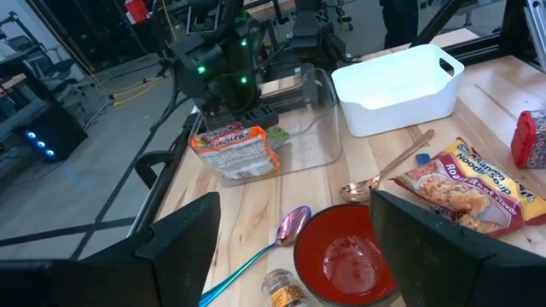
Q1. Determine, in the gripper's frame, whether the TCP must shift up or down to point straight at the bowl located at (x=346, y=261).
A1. Down.

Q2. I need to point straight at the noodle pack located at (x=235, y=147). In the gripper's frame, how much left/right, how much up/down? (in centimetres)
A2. 7.7 centimetres to the left, 8.5 centimetres down.

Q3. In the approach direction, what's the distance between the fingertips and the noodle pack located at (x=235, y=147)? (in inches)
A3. Around 13.2 inches.

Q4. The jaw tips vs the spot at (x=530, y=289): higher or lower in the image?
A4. Higher.

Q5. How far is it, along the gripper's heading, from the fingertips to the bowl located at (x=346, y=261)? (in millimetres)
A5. Around 150 millimetres.

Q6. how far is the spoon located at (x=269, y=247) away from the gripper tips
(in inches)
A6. Around 11.6 inches.

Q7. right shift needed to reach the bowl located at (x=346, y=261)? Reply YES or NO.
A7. YES.

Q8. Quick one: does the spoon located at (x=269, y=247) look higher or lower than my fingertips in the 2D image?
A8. Lower.

